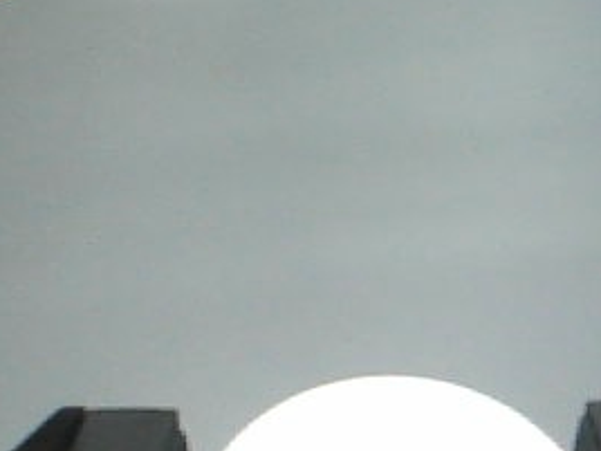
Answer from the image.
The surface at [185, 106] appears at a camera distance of 6.2 ft.
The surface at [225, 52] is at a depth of 6.6 ft.
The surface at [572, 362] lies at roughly 4.9 ft from the camera.
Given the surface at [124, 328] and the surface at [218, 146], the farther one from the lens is the surface at [218, 146].
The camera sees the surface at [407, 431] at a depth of 0.4 ft.
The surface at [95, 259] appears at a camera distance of 5.3 ft.
